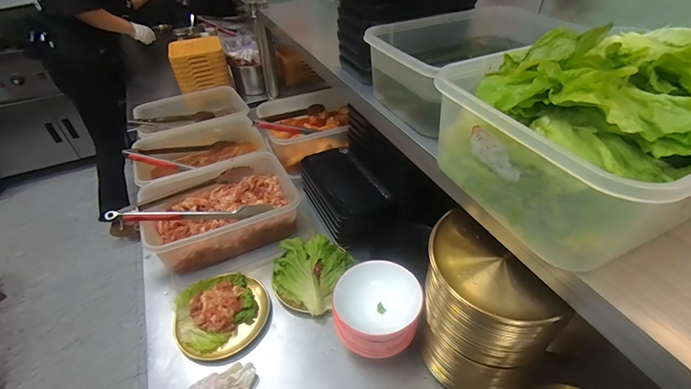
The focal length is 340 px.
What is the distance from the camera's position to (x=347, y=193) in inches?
27.60

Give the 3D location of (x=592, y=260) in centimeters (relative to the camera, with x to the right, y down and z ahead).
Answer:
(21.9, 5.9, 29.8)

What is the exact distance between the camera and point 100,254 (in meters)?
1.79

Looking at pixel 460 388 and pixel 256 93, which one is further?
pixel 256 93

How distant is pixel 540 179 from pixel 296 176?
0.70m

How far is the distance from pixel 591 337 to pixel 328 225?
50.3 centimetres

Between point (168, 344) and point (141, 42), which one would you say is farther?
point (141, 42)

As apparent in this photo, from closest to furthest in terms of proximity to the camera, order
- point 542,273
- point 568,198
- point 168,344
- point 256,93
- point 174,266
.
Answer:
point 568,198 < point 542,273 < point 168,344 < point 174,266 < point 256,93

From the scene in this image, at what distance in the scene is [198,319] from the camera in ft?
1.94

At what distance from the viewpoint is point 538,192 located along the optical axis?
28.8 cm

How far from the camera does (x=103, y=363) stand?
134.6 centimetres

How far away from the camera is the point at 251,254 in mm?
722

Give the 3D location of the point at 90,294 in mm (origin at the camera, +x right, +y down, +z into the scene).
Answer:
(-1211, 475, 1591)

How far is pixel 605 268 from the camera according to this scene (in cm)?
30.5

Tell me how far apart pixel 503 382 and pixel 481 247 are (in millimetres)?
233

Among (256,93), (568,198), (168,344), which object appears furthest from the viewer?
(256,93)

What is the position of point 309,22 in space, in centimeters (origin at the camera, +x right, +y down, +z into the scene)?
(-12.1, -58.4, 113.7)

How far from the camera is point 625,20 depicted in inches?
19.40

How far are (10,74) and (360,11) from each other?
214.3 centimetres

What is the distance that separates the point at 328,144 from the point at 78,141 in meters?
2.10

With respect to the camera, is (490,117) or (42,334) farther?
(42,334)

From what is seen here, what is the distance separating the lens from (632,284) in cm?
29.7

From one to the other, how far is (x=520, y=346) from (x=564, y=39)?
1.119 feet
